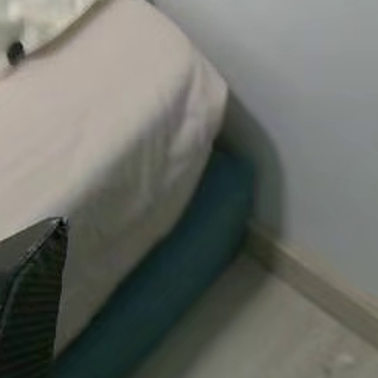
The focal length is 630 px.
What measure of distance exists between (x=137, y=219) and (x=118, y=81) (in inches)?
4.82

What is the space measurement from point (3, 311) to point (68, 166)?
1.392 feet

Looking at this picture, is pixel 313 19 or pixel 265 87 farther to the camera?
pixel 265 87

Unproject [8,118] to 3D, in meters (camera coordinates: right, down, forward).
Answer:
(-0.144, -0.056, 0.511)

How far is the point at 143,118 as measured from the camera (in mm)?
535

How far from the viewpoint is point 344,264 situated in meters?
0.756

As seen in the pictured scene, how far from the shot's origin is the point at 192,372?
2.640 ft

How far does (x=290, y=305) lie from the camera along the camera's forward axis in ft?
2.757

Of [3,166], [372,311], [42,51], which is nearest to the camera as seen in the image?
[3,166]

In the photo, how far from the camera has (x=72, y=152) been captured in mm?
503

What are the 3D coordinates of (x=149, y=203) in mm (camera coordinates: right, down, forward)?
(-35, 13, 569)

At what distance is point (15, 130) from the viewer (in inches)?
19.90

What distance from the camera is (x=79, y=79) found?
0.541 m

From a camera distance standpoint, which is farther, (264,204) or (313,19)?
(264,204)

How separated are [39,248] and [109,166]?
42.1cm

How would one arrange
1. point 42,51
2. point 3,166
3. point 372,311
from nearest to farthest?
point 3,166 < point 42,51 < point 372,311

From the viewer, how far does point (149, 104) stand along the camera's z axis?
1.773ft

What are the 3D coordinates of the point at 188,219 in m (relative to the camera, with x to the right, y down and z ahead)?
(0.000, 0.033, 0.702)

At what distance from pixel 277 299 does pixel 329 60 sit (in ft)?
1.298

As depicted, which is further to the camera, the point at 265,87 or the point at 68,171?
the point at 265,87

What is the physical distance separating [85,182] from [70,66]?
11.5 cm

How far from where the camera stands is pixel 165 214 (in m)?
0.616

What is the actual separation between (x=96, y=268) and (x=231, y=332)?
32.1cm
